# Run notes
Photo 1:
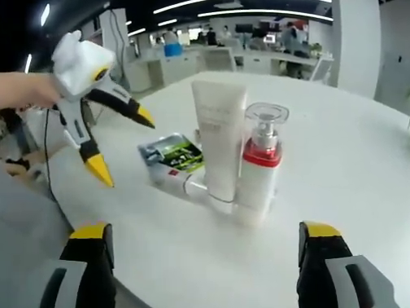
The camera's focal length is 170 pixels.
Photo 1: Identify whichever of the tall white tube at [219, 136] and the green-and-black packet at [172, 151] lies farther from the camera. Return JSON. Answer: {"estimate": "green-and-black packet"}
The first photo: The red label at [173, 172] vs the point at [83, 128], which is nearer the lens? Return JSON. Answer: {"estimate": "point at [83, 128]"}
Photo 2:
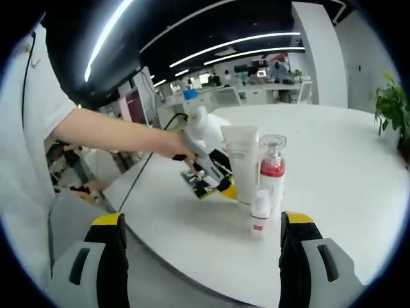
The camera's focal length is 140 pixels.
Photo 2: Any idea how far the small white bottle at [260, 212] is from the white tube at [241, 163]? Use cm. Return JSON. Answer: {"estimate_cm": 8}
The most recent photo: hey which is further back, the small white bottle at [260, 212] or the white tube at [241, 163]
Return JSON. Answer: {"estimate": "white tube"}
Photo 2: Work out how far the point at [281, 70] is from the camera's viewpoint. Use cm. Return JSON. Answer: {"estimate_cm": 315}
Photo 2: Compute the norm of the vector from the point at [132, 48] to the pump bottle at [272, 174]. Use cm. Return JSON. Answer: {"estimate_cm": 71}
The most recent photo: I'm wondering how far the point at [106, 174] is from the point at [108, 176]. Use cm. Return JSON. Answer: {"estimate_cm": 4}
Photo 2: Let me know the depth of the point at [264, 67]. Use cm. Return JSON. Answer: {"estimate_cm": 342}
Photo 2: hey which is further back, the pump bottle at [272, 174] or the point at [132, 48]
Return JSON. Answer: {"estimate": "point at [132, 48]"}
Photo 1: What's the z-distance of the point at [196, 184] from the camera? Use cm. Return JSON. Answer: {"estimate_cm": 28}
